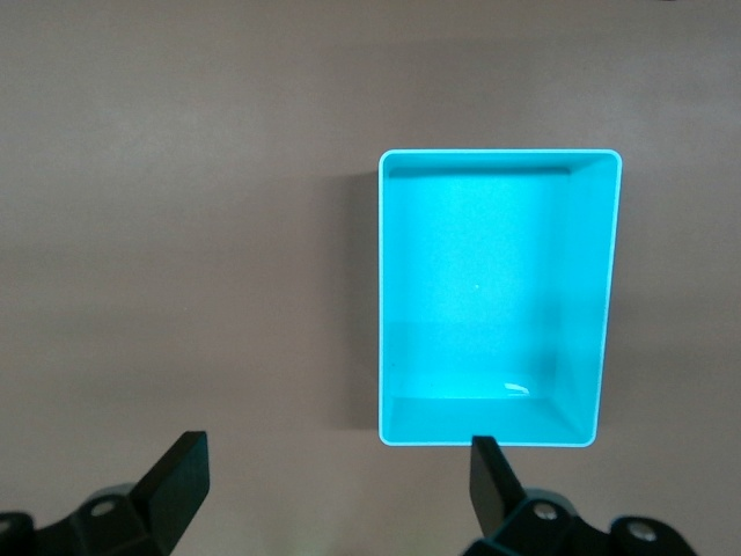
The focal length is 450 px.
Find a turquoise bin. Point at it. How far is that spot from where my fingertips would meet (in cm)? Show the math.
Where the fingertips would meet: at (343, 443), depth ≈ 16.4 cm
Turquoise bin: at (498, 238), depth ≈ 54.7 cm
Forward = object depth - fingertip depth = 54.7 - 16.4 = 38.3 cm
Right of the fingertips ≈ 16.3 cm
Down from the fingertips ≈ -11.1 cm
Distance = √(forward² + right² + down²) = √(38.3² + 16.3² + (-11.1)²) = 43.1 cm
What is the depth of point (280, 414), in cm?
59.7
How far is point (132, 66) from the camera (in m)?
0.528
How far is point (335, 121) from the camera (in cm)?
53.2
